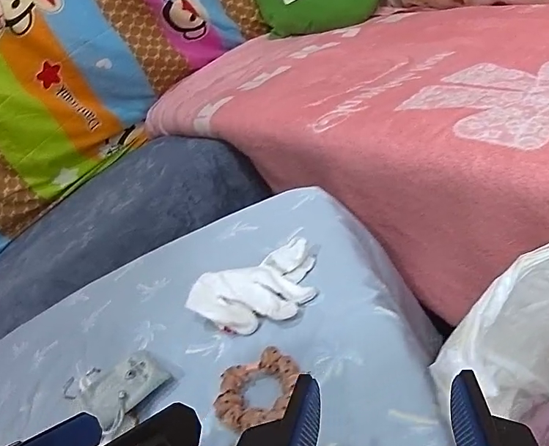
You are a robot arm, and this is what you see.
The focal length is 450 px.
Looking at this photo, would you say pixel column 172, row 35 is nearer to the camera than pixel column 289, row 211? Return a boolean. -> False
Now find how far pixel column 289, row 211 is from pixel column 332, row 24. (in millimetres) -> 848 mm
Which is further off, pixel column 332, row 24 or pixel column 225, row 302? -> Pixel column 332, row 24
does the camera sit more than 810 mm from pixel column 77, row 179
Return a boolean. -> True
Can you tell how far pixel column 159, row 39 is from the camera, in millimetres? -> 1096 mm
